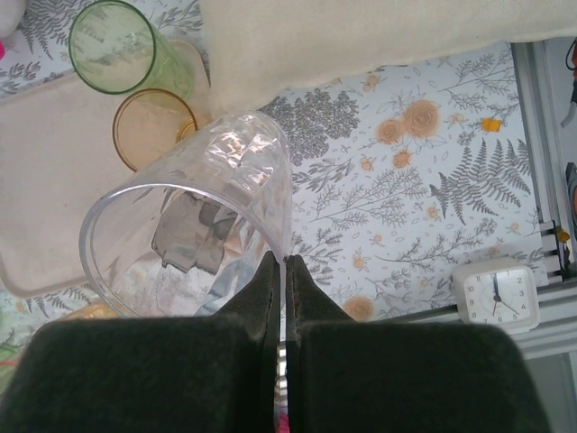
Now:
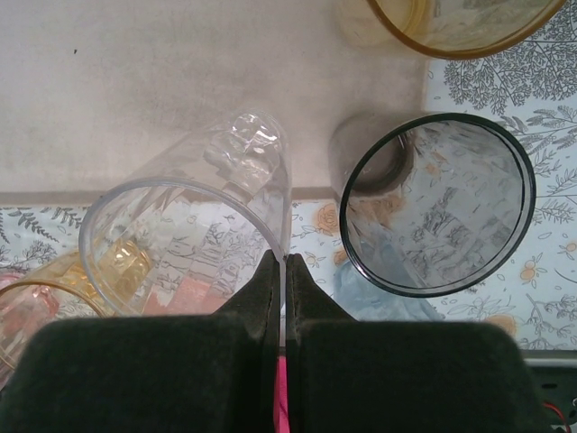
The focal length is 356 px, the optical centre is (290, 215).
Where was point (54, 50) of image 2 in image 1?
[56, 207]
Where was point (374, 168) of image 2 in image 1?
hidden
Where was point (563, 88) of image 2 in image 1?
[320, 150]
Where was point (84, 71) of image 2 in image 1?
[71, 213]
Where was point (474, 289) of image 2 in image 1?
[328, 282]
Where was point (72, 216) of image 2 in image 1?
[79, 292]
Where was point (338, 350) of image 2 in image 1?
on the gripper
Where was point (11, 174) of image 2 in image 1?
[44, 276]
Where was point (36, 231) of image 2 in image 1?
[61, 307]
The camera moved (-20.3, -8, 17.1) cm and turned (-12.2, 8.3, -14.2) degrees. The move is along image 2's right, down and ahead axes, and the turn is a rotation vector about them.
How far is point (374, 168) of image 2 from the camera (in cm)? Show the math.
In image 1: hidden, so can't triangulate
Depth by eye: about 28.2 cm
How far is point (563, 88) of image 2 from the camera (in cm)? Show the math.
In image 1: (320, 150)
Lens distortion: small
With the camera's turn undone = (320, 150) rotated by (12.2, -8.3, 14.2) degrees = (295, 72)
Disparity in x = 295 - 563 = -268 px
Pixels from centre = 295 - 290 = 5 px
Depth = (focal length * move right - pixels from centre * move ahead) / disparity = (356 * (-20.3) - 5 * 17.1) / (-268) = (-7226.8 - 85.5) / (-268) = -7312.3 / (-268) = 27.3 cm
